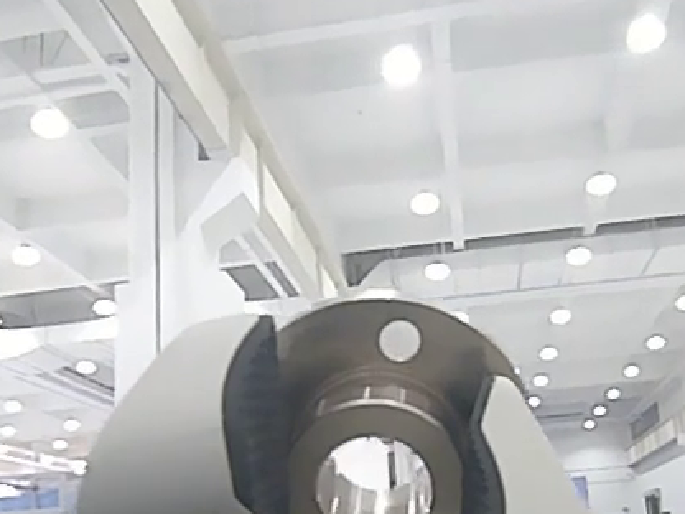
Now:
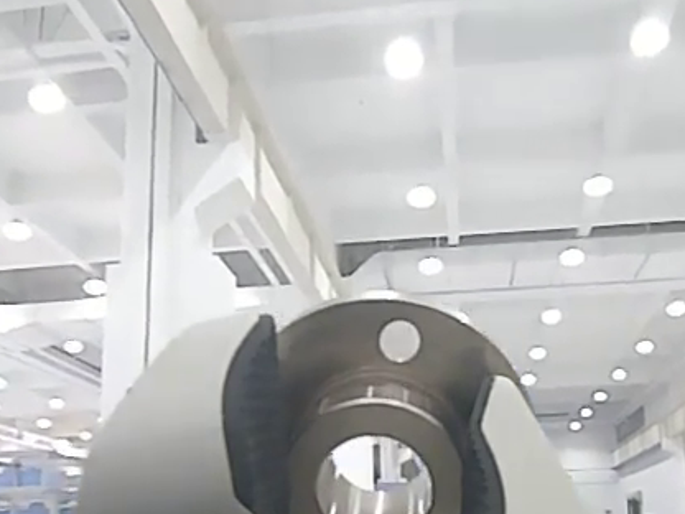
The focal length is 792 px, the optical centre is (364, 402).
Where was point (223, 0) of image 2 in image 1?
[219, 18]
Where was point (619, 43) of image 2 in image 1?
[616, 41]
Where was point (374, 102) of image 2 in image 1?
[373, 112]
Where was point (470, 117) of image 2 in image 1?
[469, 122]
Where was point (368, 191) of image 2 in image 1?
[371, 200]
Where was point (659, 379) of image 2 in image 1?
[672, 374]
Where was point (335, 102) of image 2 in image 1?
[334, 114]
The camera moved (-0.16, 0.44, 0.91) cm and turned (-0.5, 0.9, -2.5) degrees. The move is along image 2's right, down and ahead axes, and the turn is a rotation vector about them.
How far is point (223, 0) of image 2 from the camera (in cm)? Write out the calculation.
Same point in image 1: (219, 18)
Lens distortion: small
Without the rotation = (219, 18) rotated by (0.5, -0.9, 2.5) degrees = (223, 2)
Parallax in y = 2 - 0 = 2 px, too small to triangulate
Depth by eye ≈ 383.6 cm
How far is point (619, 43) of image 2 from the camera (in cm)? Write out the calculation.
Same point in image 1: (616, 41)
Lens distortion: small
Without the rotation = (616, 41) rotated by (0.5, -0.9, 2.5) degrees = (619, 46)
Parallax in y = 46 - 43 = 3 px, too small to triangulate
Depth by eye ≈ 423.1 cm
